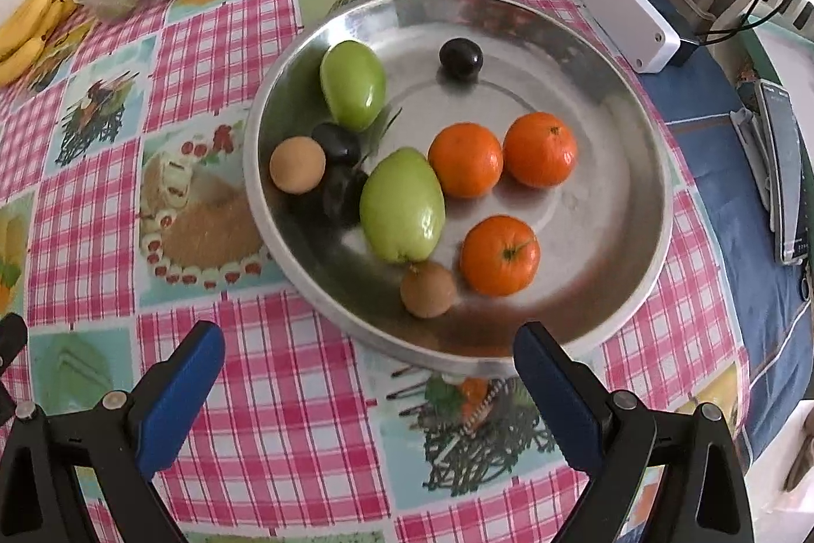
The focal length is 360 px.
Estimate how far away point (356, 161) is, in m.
0.180
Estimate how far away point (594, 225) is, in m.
0.170
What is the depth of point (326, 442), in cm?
14.3
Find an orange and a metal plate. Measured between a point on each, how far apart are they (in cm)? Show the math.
Orange: at (467, 158), depth ≈ 15.5 cm
Metal plate: at (603, 226), depth ≈ 16.8 cm
Difference across the image ≈ 9.1 cm
Depth difference = 16.8 − 15.5 = 1.3 cm
Straight-line distance = √(difference across the image² + depth difference²) = √(9.1² + 1.3²) = 9.2 cm
